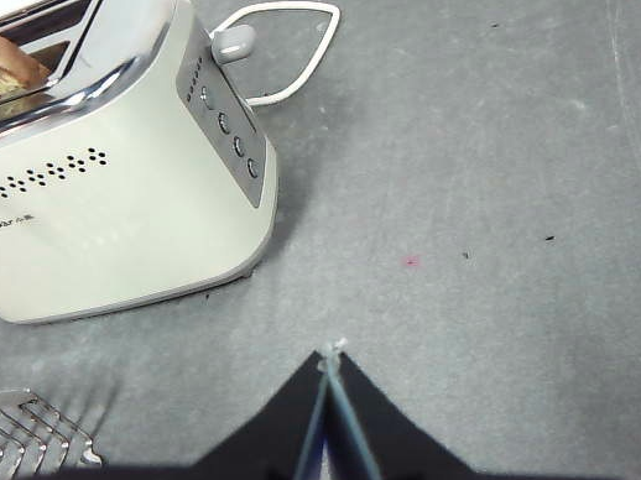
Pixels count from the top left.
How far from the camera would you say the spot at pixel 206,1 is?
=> That's 74.8 centimetres.
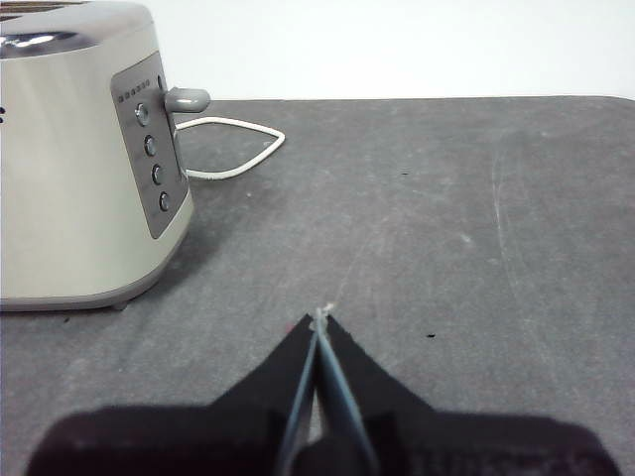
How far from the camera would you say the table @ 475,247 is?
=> That's 36.7 centimetres.
